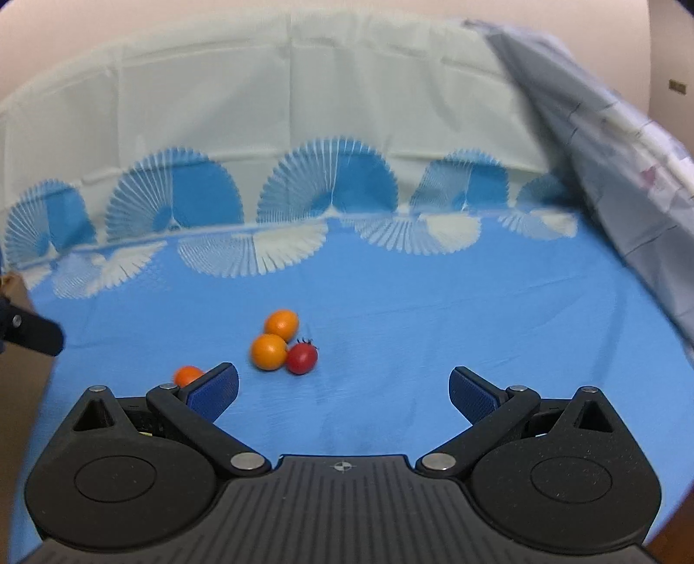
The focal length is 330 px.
**Is the red tomato at <302, 357> less than 0.076m wide from edge to edge?**
Yes

**Relative to the larger orange-red round fruit at <268, 349>, how far left/right, up/down and forward/back is the red tomato at <302, 357>, using the camera's directions? A rough figure will do.**
Right by 0.03m; down by 0.01m; back by 0.00m

